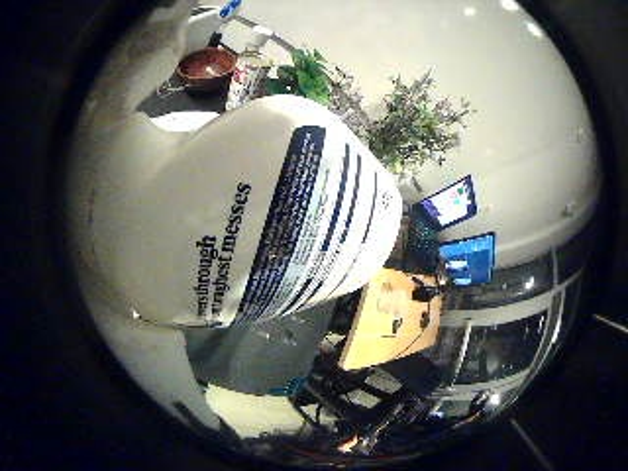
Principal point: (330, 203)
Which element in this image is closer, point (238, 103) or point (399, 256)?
point (238, 103)

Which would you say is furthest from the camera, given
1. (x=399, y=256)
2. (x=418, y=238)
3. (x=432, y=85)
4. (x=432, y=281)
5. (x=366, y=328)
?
(x=432, y=281)

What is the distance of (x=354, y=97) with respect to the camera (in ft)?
1.065

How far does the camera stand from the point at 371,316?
440 mm

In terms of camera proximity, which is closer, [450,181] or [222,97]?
[222,97]

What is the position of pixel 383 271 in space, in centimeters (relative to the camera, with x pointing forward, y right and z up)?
(55.1, 19.8, -29.5)

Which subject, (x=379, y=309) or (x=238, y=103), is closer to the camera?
(x=238, y=103)

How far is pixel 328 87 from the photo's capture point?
30.9cm

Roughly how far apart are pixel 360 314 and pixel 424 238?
0.409 metres

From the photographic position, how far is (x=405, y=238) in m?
0.740

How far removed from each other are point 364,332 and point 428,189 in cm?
68.4

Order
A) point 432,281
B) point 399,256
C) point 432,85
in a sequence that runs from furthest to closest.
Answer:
point 432,281 > point 399,256 > point 432,85

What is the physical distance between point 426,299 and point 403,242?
1.159 feet

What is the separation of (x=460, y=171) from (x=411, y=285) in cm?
61.8

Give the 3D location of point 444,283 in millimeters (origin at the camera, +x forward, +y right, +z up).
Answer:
(1042, 1014, -778)

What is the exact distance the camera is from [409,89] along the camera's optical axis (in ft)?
0.948

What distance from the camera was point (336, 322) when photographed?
38.54 inches

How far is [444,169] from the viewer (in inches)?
21.07

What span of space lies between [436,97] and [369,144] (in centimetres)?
23.1

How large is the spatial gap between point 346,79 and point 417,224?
0.547 metres

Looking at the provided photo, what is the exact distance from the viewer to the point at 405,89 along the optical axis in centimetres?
29.3

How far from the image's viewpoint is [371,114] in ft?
1.474

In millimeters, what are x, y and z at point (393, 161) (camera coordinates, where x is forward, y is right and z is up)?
(334, 140, 91)
